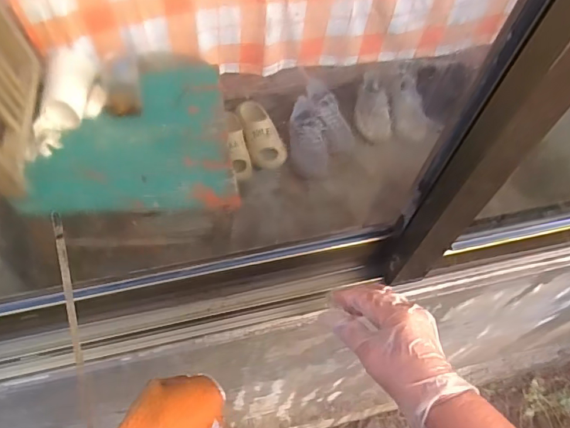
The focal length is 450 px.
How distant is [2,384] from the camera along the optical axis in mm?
479

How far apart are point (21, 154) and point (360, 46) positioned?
1080 mm

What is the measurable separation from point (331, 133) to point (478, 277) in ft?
2.981

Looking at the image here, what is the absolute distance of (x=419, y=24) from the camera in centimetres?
145.8

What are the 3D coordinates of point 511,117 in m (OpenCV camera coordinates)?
(0.159, -0.068, 0.344)

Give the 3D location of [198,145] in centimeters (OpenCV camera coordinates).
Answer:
(-17.4, -13.5, 89.4)

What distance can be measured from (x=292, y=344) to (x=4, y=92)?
2.142 feet

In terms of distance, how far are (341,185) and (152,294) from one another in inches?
41.43

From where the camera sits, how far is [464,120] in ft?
1.276

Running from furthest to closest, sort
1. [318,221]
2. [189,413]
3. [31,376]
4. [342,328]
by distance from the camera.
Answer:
[318,221] > [31,376] > [342,328] > [189,413]

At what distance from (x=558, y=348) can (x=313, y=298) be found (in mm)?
912

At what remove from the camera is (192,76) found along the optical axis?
3.339 feet

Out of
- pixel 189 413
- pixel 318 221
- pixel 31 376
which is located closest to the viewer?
pixel 189 413

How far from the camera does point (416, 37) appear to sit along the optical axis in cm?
148.8

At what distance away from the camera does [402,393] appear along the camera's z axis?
0.384 meters

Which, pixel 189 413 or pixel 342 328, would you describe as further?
pixel 342 328

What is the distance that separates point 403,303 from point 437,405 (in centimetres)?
8.8

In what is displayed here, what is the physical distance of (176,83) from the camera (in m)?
0.991

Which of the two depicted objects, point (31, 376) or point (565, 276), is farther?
point (565, 276)

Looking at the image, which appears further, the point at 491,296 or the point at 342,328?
the point at 491,296

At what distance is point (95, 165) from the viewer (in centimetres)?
84.6

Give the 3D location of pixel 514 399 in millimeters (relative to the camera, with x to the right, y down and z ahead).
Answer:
(605, 494, 1275)

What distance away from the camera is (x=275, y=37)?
135.9 centimetres
